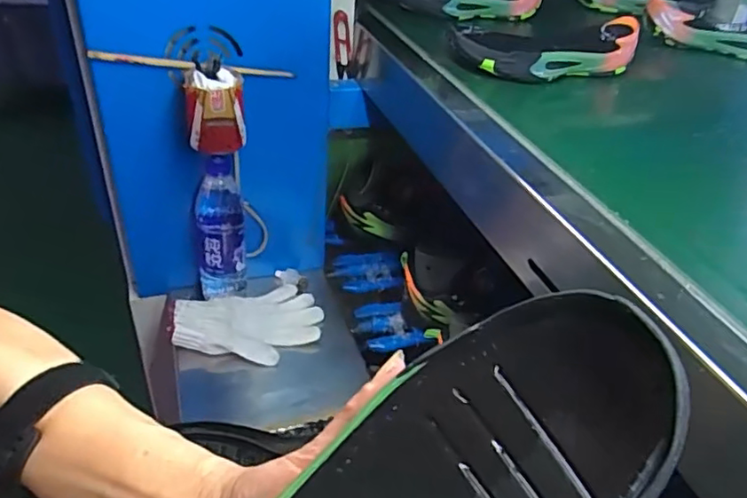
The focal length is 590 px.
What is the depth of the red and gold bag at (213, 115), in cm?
70.5
